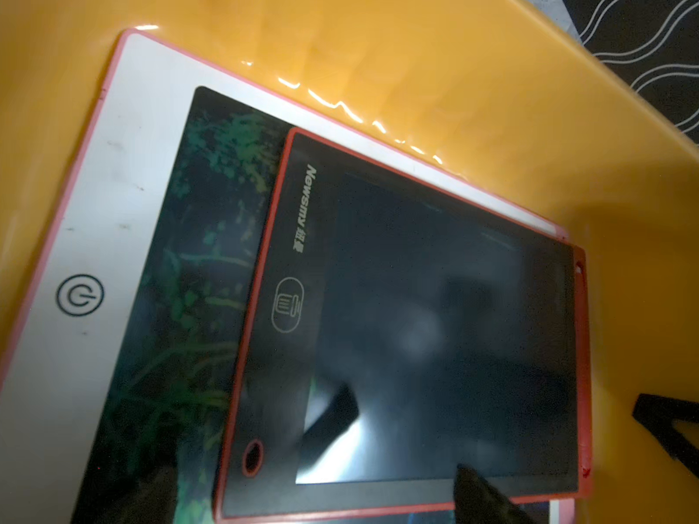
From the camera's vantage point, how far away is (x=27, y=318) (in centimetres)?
7.7

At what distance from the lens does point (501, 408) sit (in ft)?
0.556

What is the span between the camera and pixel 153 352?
0.306ft

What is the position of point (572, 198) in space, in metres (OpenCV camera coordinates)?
(0.142, -0.039, 0.204)

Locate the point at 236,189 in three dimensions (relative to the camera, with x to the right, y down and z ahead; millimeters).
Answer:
(-44, -27, 109)

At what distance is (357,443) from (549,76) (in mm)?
171

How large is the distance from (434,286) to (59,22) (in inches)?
6.65

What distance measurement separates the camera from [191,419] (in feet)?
0.324

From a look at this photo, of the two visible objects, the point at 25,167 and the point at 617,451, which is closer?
the point at 25,167

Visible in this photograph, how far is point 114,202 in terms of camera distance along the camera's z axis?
0.089 m

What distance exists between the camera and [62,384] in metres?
0.082

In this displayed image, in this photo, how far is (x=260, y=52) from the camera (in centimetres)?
11.9

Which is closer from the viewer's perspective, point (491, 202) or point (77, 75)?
point (77, 75)

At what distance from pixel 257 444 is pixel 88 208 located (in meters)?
0.094

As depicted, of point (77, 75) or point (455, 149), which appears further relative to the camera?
point (455, 149)

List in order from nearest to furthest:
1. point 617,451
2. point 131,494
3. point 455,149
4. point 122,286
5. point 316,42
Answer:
point 131,494, point 122,286, point 316,42, point 455,149, point 617,451

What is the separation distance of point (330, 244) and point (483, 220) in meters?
0.099

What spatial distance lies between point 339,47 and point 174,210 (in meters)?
0.093

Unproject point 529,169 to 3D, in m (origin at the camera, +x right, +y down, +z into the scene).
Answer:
(0.105, -0.052, 0.184)

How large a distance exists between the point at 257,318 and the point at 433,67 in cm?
12.6

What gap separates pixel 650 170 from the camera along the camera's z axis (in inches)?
7.22

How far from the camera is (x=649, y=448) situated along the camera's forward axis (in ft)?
0.681

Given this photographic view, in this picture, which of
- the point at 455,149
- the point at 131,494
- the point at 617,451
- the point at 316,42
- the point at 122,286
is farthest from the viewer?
the point at 617,451
